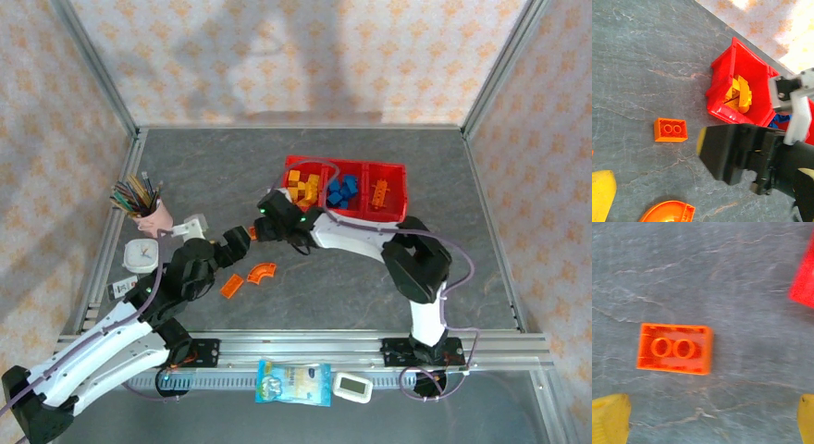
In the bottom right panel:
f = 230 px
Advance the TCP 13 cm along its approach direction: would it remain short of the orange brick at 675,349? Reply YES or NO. NO
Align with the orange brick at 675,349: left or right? left
